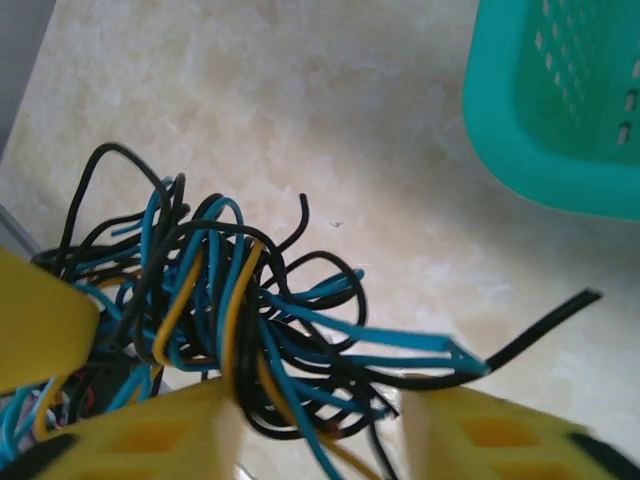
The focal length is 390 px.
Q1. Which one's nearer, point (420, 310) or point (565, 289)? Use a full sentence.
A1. Comparing point (420, 310) with point (565, 289), the nearer to the camera is point (565, 289).

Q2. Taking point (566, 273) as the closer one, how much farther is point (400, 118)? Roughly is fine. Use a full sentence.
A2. The additional distance from the camera to point (400, 118), beyond point (566, 273), is 0.05 m.

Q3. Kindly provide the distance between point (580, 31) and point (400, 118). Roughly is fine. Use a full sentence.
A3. Point (400, 118) lies at a distance from point (580, 31) of about 0.10 m.

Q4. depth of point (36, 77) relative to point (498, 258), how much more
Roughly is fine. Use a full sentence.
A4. The extra depth of point (36, 77) over point (498, 258) is 0.24 m.

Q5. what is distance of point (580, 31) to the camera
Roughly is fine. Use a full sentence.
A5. The distance from the camera to point (580, 31) is 0.15 m.

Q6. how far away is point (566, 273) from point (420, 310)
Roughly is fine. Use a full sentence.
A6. The straight-line distance between point (420, 310) and point (566, 273) is 0.07 m.

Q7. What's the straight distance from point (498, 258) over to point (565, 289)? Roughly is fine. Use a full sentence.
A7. The 3D distance between point (498, 258) and point (565, 289) comes to 0.03 m.

